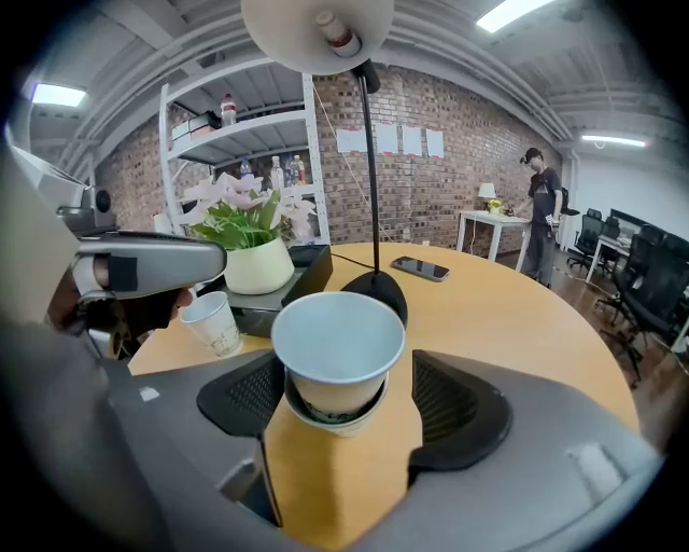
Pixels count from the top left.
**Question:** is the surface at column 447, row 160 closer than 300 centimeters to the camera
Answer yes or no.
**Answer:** Yes.

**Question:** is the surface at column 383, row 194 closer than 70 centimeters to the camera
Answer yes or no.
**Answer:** No.

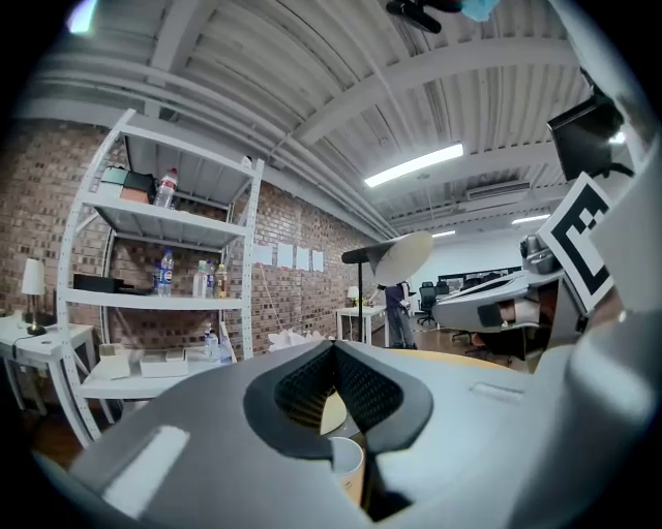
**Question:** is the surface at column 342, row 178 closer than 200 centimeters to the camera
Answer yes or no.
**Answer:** No.

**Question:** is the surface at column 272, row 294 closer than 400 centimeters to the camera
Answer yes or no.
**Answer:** Yes.

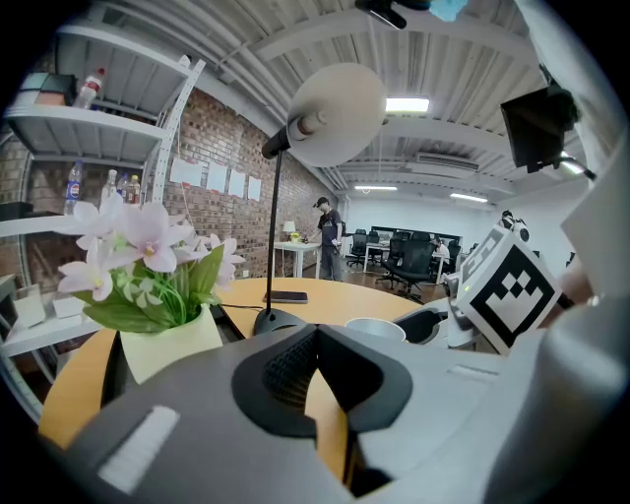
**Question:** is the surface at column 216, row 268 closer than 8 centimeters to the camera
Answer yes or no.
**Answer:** No.

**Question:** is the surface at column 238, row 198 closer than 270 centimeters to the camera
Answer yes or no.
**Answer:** Yes.

